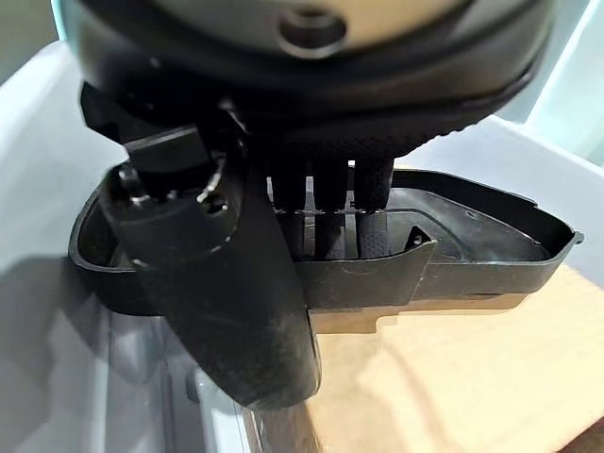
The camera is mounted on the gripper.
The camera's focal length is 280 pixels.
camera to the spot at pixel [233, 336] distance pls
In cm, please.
7.0
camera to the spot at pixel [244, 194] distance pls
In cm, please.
6.1
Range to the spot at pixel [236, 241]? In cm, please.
5.9
